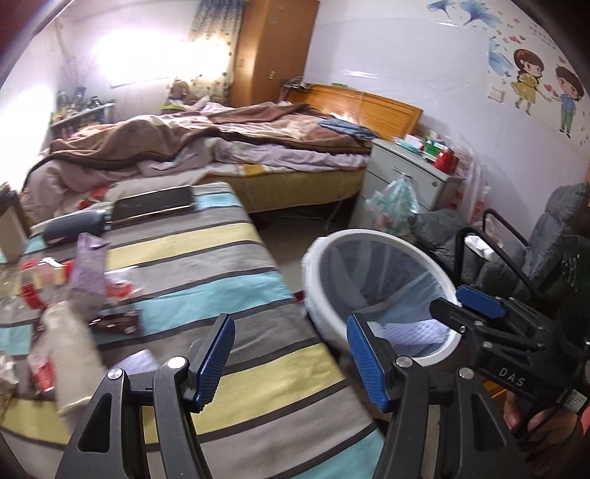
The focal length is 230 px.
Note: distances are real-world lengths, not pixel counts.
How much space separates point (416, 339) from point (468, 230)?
0.32m

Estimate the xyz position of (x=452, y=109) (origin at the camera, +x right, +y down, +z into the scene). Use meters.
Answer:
(0.907, -0.845, 0.833)

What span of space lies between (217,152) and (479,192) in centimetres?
116.4

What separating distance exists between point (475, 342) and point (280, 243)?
1.02 meters

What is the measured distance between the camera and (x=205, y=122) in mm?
1246

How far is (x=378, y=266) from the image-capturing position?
1.292ft

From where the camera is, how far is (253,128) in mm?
1177

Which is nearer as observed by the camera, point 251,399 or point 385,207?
point 251,399

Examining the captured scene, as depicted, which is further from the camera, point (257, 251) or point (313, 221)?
point (313, 221)

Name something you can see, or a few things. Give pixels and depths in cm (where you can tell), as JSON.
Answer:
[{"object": "striped tablecloth", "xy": [207, 273], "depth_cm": 24.4}, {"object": "phone", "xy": [153, 205], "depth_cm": 32.1}, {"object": "purple wrapper", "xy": [89, 273]}, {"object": "dark case", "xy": [74, 225]}, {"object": "dark wrapper", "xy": [116, 324], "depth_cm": 16.6}]

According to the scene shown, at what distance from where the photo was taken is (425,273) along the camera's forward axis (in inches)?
13.45

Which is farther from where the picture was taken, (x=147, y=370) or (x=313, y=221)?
(x=313, y=221)

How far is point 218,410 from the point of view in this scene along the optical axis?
0.14 m

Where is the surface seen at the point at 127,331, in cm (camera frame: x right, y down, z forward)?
(-15.9, 7.0, 16.7)

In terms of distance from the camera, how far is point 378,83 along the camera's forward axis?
1.18 meters

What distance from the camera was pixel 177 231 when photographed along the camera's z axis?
29.1 centimetres

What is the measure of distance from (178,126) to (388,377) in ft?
3.53

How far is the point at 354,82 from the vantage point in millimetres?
1346
